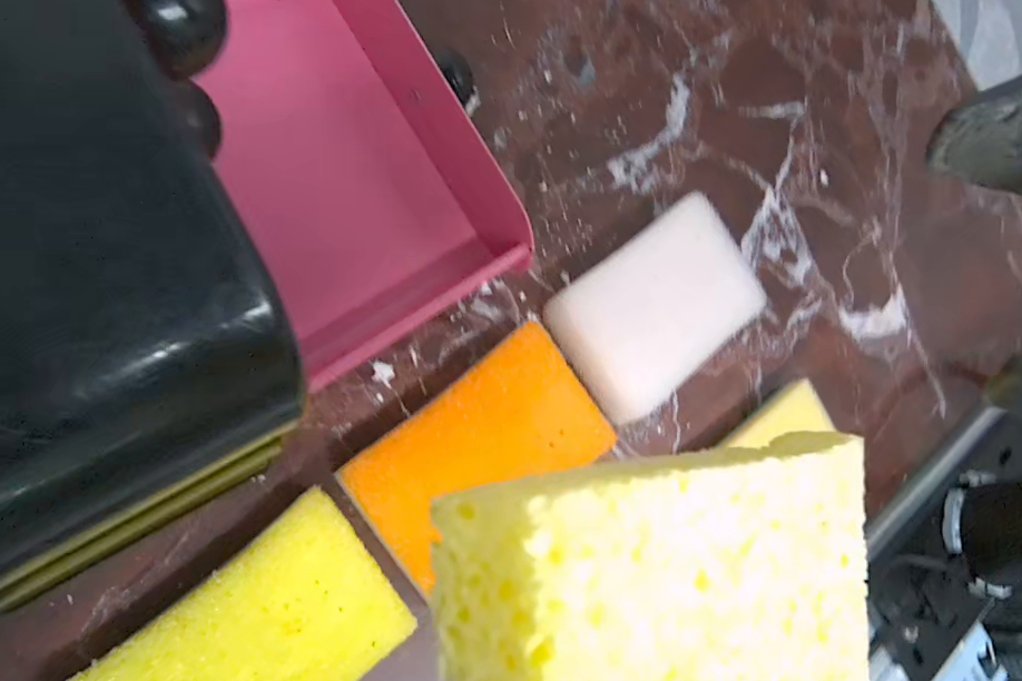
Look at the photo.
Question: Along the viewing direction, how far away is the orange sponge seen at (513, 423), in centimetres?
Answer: I'd estimate 34.5 cm.

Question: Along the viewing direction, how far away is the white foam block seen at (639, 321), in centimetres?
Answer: I'd estimate 37.7 cm.

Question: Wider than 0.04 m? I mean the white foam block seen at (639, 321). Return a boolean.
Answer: true

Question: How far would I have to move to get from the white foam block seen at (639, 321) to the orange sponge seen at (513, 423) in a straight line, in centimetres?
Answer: About 8.3 cm apart.

